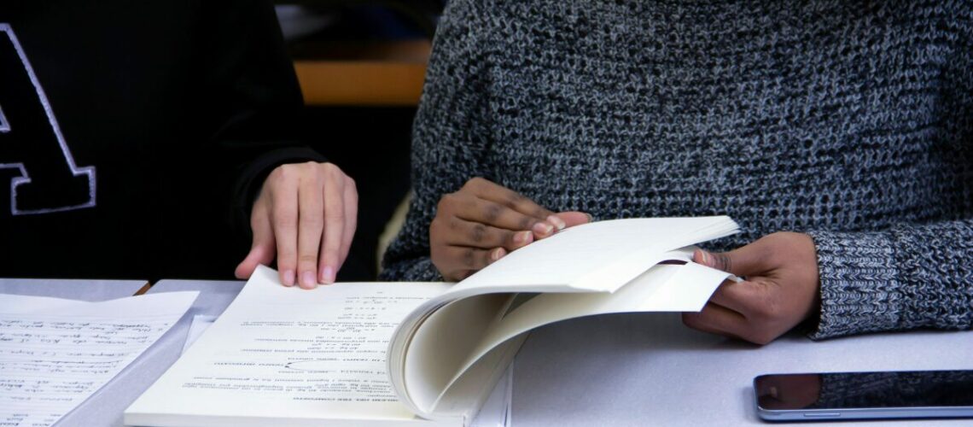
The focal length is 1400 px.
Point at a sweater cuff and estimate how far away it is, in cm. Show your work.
Pixel: (856, 284)
Edges: (853, 232), (860, 333)
Apparent size = sqrt((860 - 853)^2 + (333 - 232)^2) = 101 px
Physical size ≈ 7.5 cm
Distance = focal length * physical size / apparent size = 1400 * 7.5 / 101 = 104.0 cm
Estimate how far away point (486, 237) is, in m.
1.13
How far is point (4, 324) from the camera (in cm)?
110.7
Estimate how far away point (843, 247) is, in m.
1.06
